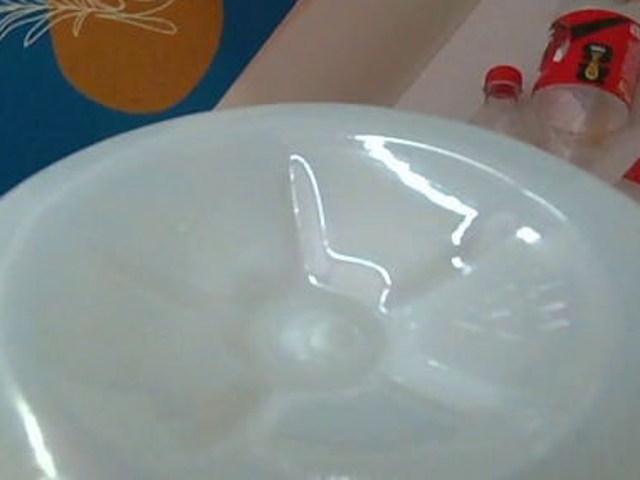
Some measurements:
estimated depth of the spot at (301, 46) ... 663 mm
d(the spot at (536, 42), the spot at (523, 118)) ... 102 mm
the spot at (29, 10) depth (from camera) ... 531 mm
